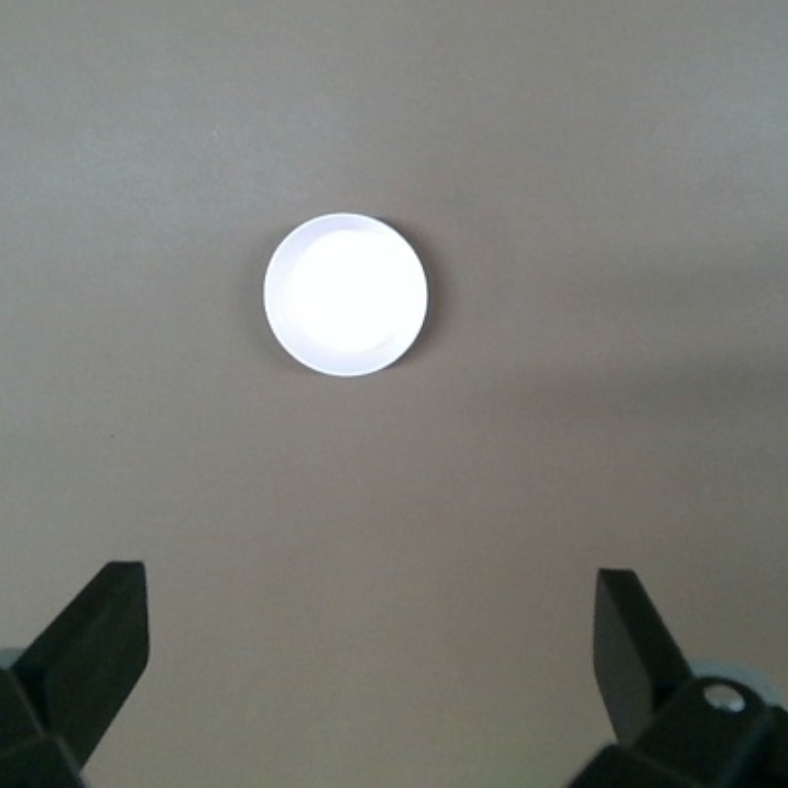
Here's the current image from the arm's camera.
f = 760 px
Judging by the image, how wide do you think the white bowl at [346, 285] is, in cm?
roughly 12.4 cm

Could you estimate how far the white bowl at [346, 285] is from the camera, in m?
roughly 0.589 m

